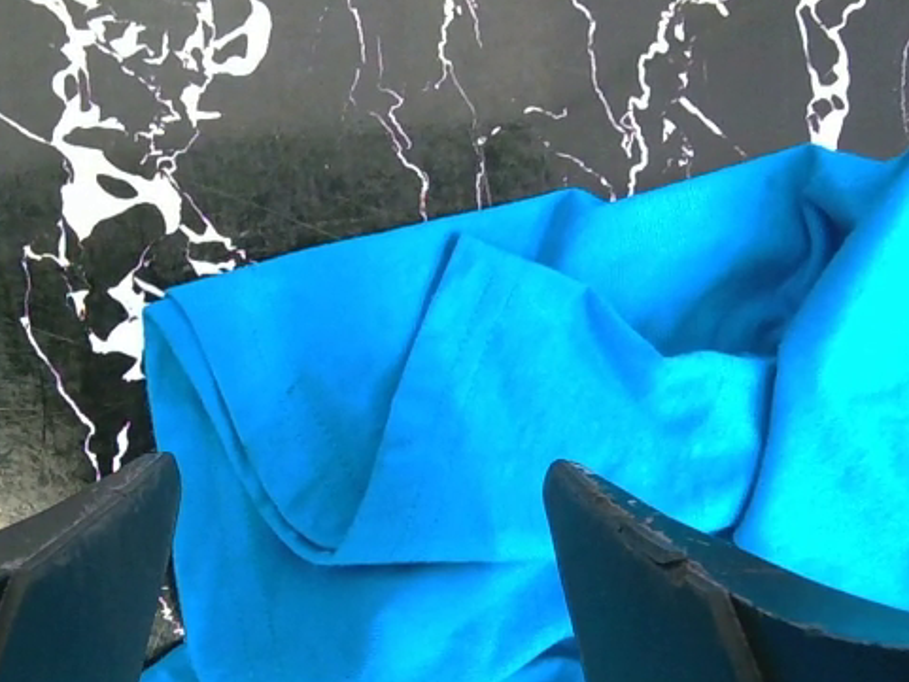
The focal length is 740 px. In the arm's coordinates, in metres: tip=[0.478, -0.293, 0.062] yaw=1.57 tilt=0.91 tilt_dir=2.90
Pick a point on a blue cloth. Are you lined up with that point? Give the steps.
Blue cloth: pixel (739, 339)
Where the gripper would land, going straight down: (328, 463)
Offset right in the picture ≈ 0.127 m
Offset up in the picture ≈ 0.034 m
Picture right, in the arm's axes = (cos(yaw), sin(yaw)) = (cos(1.57), sin(1.57)) = (0.001, 1.000)
Picture up, in the arm's axes = (-sin(yaw), cos(yaw)) = (-1.000, 0.001)
Move = offset right × picture right + offset up × picture up = 0.127 × (0.001, 1.000) + 0.034 × (-1.000, 0.001) = (-0.034, 0.127) m
Goal = tip + move = (0.478, -0.293) + (-0.034, 0.127) = (0.444, -0.166) m
Distance to move = √((-0.034)² + 0.127²) = 0.131 m
Lined up (within 0.02 m)? 0.131 ≥ 0.02, so no
